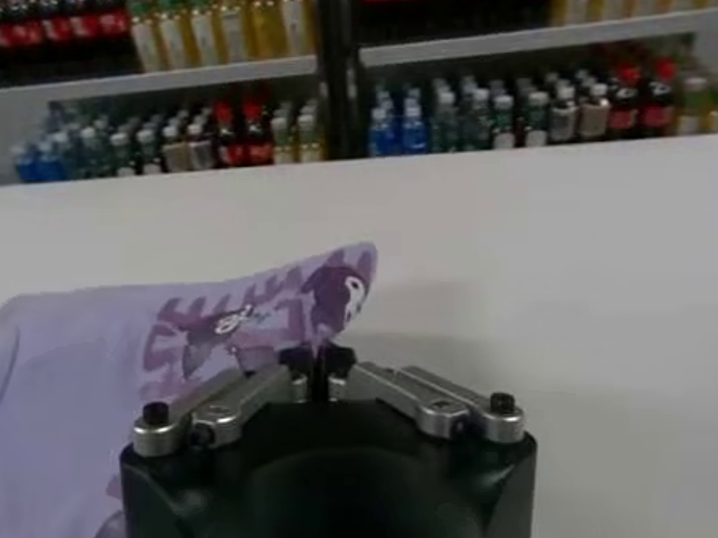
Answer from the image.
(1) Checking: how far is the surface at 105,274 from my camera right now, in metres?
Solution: roughly 0.408 m
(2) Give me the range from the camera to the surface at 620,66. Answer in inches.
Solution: roughly 51.3 in
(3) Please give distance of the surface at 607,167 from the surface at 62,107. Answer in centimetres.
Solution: roughly 164.2 cm
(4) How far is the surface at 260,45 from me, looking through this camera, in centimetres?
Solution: roughly 123.9 cm
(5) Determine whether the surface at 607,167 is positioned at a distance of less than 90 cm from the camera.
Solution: yes
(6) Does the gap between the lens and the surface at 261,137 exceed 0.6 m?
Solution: yes
